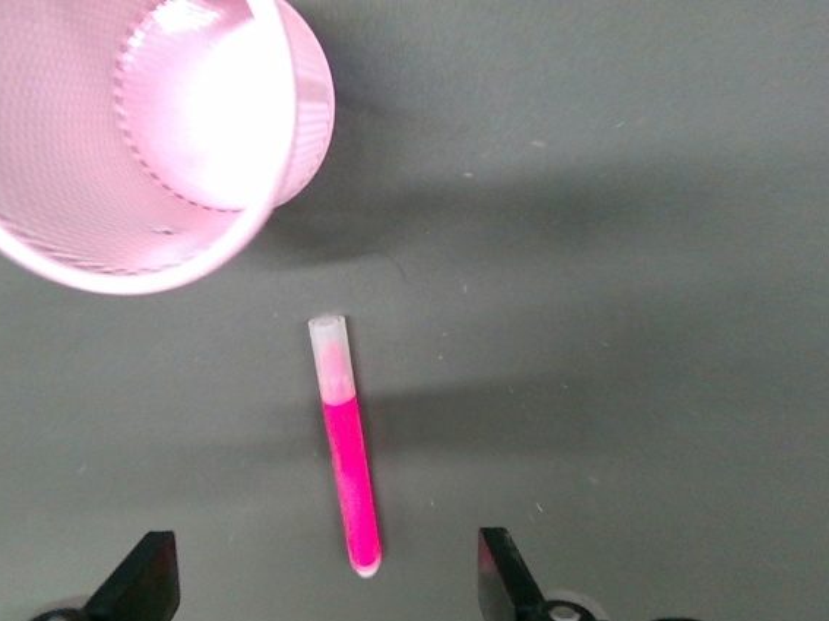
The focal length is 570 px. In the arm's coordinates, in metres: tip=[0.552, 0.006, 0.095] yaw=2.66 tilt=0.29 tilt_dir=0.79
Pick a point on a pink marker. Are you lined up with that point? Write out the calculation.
Pink marker: at (326, 329)
Going straight down, the gripper lands at: (360, 420)
Gap right in the picture ≈ -0.012 m
Gap up in the picture ≈ 0.043 m
Picture right, in the arm's axes = (cos(yaw), sin(yaw)) = (cos(2.66), sin(2.66)) = (-0.886, 0.463)
Picture up, in the arm's axes = (-sin(yaw), cos(yaw)) = (-0.463, -0.886)
Move = gap right · picture right + gap up · picture up = -0.012 · (-0.886, 0.463) + 0.043 · (-0.463, -0.886) = (-0.009, -0.044) m
Goal = tip + move = (0.552, 0.006) + (-0.009, -0.044) = (0.543, -0.038) m
Length of the move = √((-0.009)² + (-0.044)²) = 0.045 m
Lined up (within 0.02 m)? 0.045 ≥ 0.02, so no
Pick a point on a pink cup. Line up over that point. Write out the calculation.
Pink cup: at (119, 142)
Going straight down, the gripper lands at: (360, 420)
Gap right in the picture ≈ -0.085 m
Gap up in the picture ≈ 0.118 m
Picture right, in the arm's axes = (cos(yaw), sin(yaw)) = (cos(2.66), sin(2.66)) = (-0.886, 0.463)
Picture up, in the arm's axes = (-sin(yaw), cos(yaw)) = (-0.463, -0.886)
Move = gap right · picture right + gap up · picture up = -0.085 · (-0.886, 0.463) + 0.118 · (-0.463, -0.886) = (0.021, -0.144) m
Goal = tip + move = (0.552, 0.006) + (0.021, -0.144) = (0.573, -0.138) m
Length of the move = √(0.021² + (-0.144)²) = 0.146 m
Lined up to begin with (within 0.02 m)? 0.146 ≥ 0.02, so no
